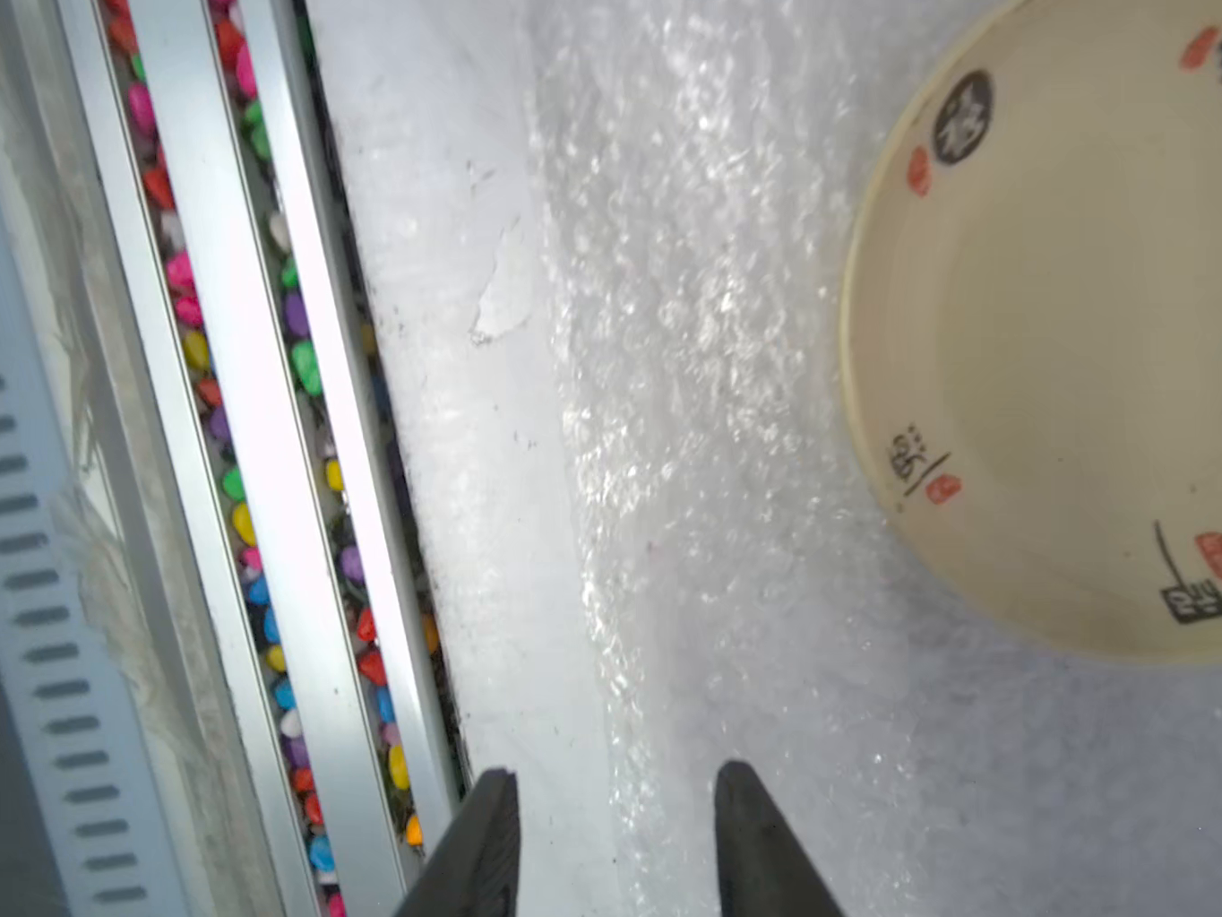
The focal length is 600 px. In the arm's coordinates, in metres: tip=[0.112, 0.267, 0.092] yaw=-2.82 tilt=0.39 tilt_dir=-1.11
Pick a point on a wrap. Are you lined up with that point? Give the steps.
Wrap: pixel (739, 488)
Spot straight below the gripper: (630, 623)
Gap right in the picture ~ 0.031 m
Gap up in the picture ~ 0.038 m
Picture right, in the arm's axes = (cos(yaw), sin(yaw)) = (cos(-2.82), sin(-2.82)) = (-0.949, -0.316)
Picture up, in the arm's axes = (-sin(yaw), cos(yaw)) = (0.316, -0.949)
Move = gap right * picture right + gap up * picture up = 0.031 * (-0.949, -0.316) + 0.038 * (0.316, -0.949) = (-0.017, -0.046) m
New position = tip + move = (0.112, 0.267) + (-0.017, -0.046) = (0.095, 0.221) m
Distance to move = sqrt((-0.017)**2 + (-0.046)**2) = 0.049 m
Lined up (within 0.02 m)? 0.049 >= 0.02, so no
